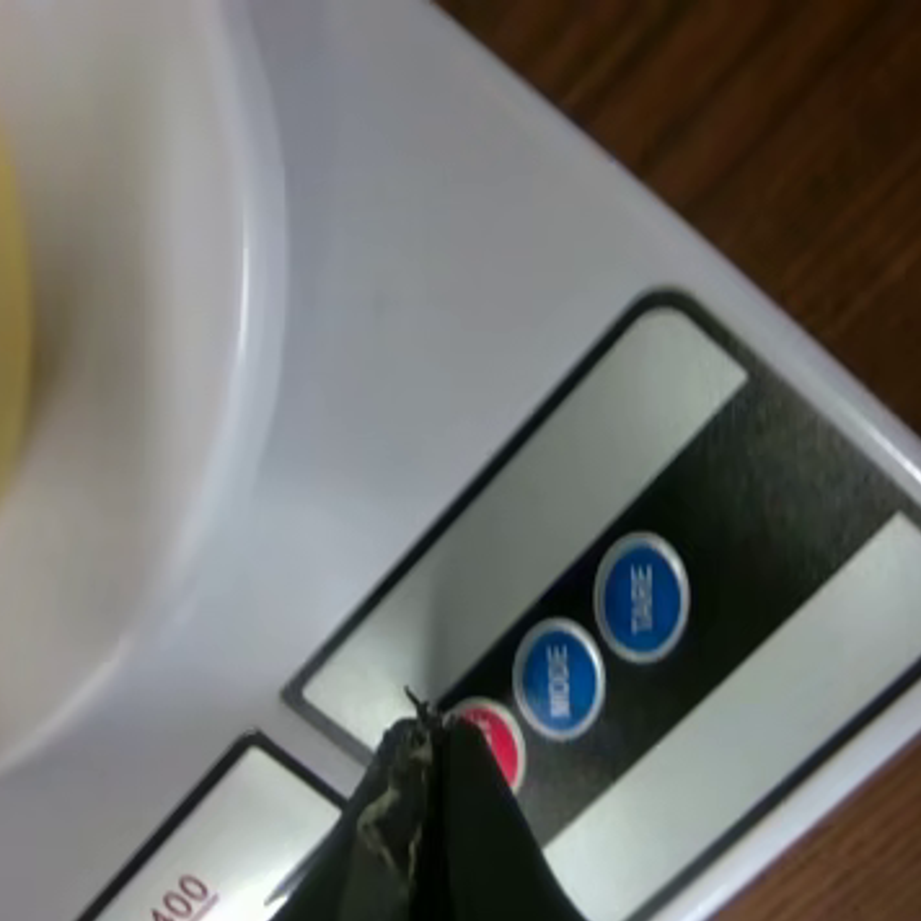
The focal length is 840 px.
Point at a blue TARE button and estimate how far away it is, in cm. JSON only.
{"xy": [557, 663], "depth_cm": 10.2}
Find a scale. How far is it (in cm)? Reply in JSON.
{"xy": [591, 521], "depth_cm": 9.8}
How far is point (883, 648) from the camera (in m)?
0.099
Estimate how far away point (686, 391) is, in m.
0.095
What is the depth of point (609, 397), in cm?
9.5
